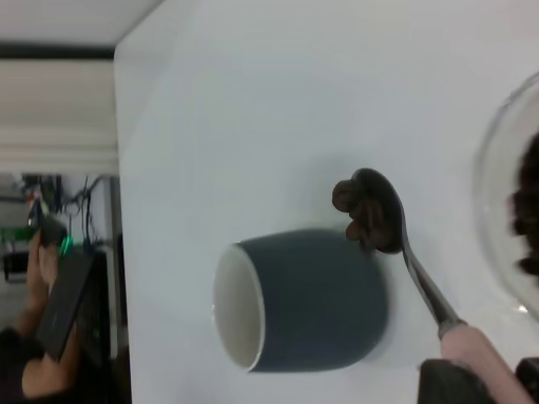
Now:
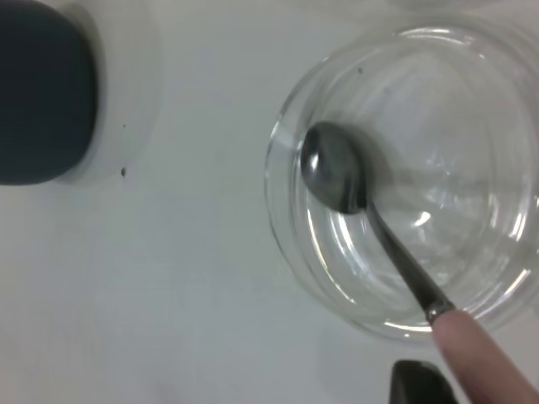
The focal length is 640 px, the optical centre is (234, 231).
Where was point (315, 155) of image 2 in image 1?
out of view
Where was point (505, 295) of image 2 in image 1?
out of view
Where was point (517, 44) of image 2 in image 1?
out of view
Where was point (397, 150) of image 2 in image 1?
out of view
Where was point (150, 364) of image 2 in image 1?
out of view
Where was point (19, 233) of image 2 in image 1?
[311, 387]
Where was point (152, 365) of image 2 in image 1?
out of view
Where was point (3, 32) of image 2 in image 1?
[319, 268]
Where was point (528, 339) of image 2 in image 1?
out of view
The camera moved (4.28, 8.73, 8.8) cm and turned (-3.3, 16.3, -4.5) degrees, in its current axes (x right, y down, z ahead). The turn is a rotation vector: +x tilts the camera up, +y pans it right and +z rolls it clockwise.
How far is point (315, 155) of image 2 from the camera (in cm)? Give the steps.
Match in image 1: out of view, so can't triangulate
Estimated depth ~ 20.3 cm
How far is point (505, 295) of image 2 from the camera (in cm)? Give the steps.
Match in image 1: out of view, so can't triangulate
Estimated depth ~ 16.8 cm
